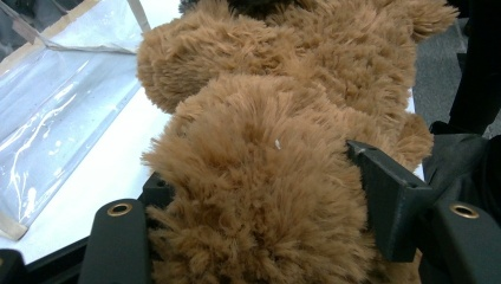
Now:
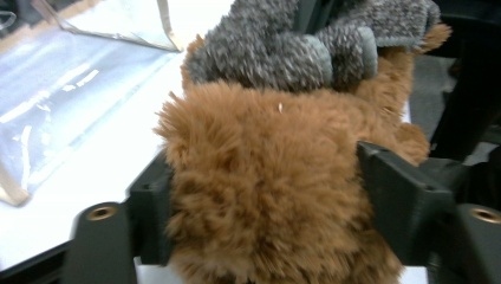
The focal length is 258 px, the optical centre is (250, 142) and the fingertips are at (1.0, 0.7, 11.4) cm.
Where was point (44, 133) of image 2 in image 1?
[37, 160]
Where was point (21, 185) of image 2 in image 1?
[18, 219]
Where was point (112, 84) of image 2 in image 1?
[100, 100]
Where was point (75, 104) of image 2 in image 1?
[65, 127]
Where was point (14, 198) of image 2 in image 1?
[11, 233]
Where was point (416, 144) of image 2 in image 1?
[418, 140]
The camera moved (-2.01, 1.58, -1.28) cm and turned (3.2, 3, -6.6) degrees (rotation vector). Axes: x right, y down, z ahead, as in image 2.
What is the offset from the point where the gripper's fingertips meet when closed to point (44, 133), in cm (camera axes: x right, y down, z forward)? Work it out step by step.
In image 1: (37, 160)
Lens distortion: small
Without the rotation = (37, 160) rotated by (-3.2, -3, 6.6) degrees = (11, 149)
Disparity in x = 11 - 44 = -33 px
Pixels from centre = 11 - 250 = -239 px
Depth = (focal length * move right - pixels from centre * move ahead) / disparity = (258 * (-2.01) - (-239) * (-1.28)) / (-33) = (-518.58 - 305.92) / (-33) = -824.5 / (-33) = 25.0 cm
Right of the camera ~ -20.3 cm
Down from the camera ~ -0.9 cm
Offset = (right, down, depth) - fingertips = (-20.3, -0.9, 25.0) - (1.0, 0.7, 11.4) = (-21.3, -1.6, 13.6) cm
Between the fingers? no
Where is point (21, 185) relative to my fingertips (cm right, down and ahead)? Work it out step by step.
In image 1: (18, 219)
Lens distortion: small
Without the rotation = (18, 219) rotated by (-3.2, -3, 6.6) degrees = (-21, 209)
Disparity in x = -21 - 21 = -42 px
Pixels from centre = -21 - 250 = -271 px
Depth = (focal length * move right - pixels from centre * move ahead) / disparity = (258 * (-2.01) - (-271) * (-1.28)) / (-42) = (-518.58 - 346.88) / (-42) = -865.46 / (-42) = 20.6 cm
Right of the camera ~ -18.5 cm
Down from the camera ~ 3.5 cm
Offset = (right, down, depth) - fingertips = (-18.5, 3.5, 20.6) - (1.0, 0.7, 11.4) = (-19.5, 2.8, 9.2) cm
Between the fingers? no
